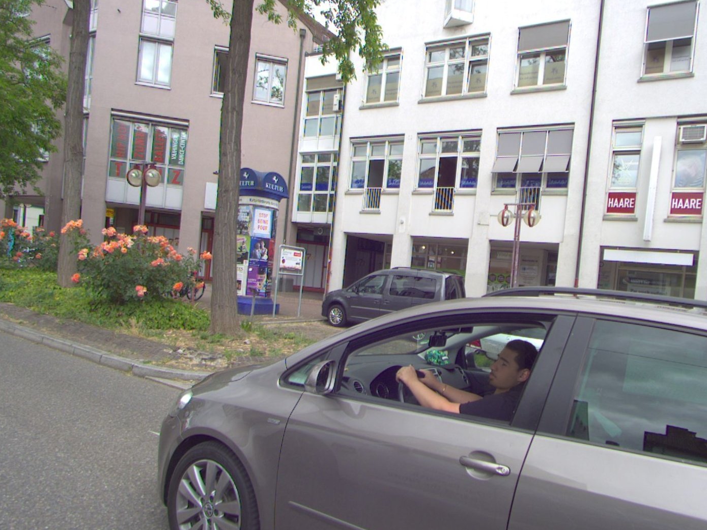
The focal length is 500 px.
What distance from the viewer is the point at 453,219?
1852 centimetres

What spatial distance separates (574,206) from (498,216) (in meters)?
2.64

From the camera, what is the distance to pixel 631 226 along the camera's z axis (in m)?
14.9

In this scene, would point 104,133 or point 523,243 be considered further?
point 104,133

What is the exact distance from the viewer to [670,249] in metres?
14.3

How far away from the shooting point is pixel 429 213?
19.1 m

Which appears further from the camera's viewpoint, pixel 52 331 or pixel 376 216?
pixel 376 216

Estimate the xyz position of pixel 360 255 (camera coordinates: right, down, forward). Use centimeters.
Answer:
(49, -56, 2974)

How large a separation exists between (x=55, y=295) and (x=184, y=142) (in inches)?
577

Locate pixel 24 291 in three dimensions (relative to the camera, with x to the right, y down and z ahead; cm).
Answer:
(-699, 56, 1160)

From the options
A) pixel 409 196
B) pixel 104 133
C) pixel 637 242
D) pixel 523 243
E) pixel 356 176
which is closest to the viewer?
pixel 637 242

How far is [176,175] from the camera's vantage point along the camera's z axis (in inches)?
971

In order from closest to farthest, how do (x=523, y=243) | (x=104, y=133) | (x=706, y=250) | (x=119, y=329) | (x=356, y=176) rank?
(x=119, y=329)
(x=706, y=250)
(x=523, y=243)
(x=356, y=176)
(x=104, y=133)

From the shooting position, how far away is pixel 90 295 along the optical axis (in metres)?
10.9

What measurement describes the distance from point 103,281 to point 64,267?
344 cm

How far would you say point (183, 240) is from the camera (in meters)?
24.4

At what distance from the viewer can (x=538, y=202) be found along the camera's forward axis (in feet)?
59.0

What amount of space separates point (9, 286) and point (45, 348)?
15.7 feet

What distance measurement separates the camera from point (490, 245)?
17.8 m

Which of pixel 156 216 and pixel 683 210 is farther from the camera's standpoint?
pixel 156 216

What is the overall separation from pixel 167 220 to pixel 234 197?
64.7ft

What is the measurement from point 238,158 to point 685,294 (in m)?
15.3

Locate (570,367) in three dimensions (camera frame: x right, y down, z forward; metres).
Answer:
(0.96, 0.43, 2.11)
